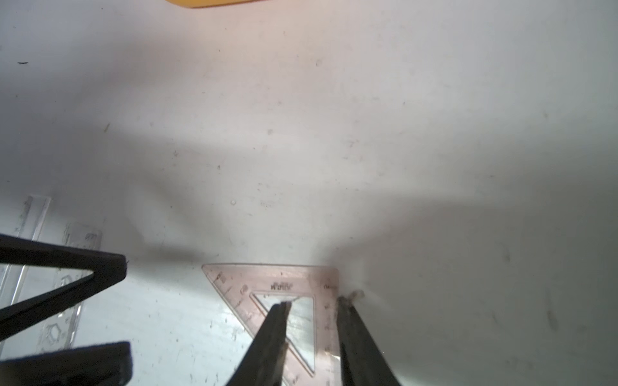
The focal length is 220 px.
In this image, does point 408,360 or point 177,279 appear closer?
point 408,360

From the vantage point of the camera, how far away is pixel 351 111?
0.13 metres

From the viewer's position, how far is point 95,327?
0.15 metres

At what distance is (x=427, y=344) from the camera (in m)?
0.11

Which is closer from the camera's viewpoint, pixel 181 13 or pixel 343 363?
pixel 343 363

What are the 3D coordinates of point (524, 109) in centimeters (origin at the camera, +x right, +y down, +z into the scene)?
(10.9, -3.8, 10.9)

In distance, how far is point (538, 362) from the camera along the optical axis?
100 mm

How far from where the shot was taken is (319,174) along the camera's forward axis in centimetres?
12.6

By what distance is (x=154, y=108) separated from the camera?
0.15 metres

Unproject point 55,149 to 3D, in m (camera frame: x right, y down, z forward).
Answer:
(-0.200, -0.031, 0.171)

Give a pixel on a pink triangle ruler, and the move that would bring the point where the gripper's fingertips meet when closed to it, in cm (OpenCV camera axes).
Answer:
[277, 279], offset (-1.9, -0.3, 3.2)

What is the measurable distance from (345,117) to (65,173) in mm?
214

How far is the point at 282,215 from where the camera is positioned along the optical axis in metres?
0.13

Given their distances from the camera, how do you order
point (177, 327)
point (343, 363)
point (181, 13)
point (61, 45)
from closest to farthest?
1. point (343, 363)
2. point (177, 327)
3. point (181, 13)
4. point (61, 45)

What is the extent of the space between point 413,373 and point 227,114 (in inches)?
6.80

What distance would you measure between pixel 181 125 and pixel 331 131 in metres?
0.10

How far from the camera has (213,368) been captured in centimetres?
12.9

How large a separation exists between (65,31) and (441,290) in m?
0.33
